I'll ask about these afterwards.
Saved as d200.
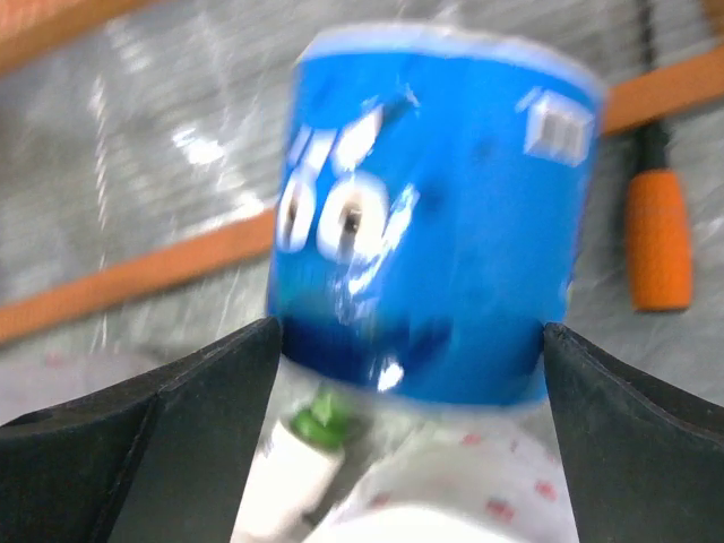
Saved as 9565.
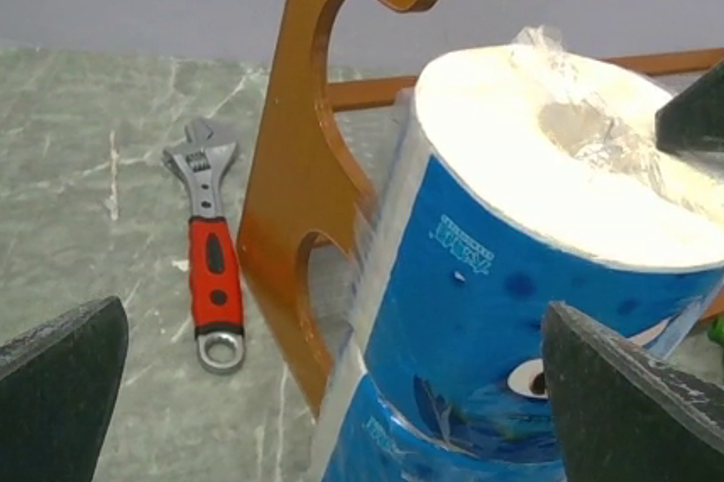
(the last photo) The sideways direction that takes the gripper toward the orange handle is left.
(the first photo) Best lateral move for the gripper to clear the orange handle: left.
